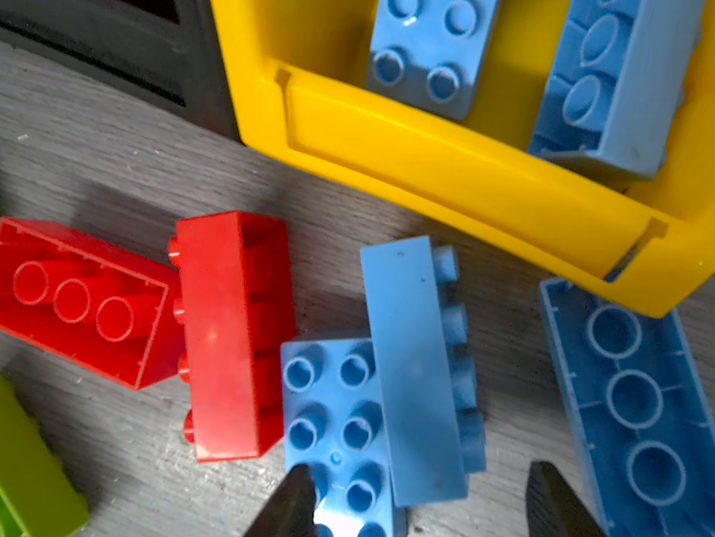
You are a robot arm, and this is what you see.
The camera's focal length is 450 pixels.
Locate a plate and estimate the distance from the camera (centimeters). Not in this picture.
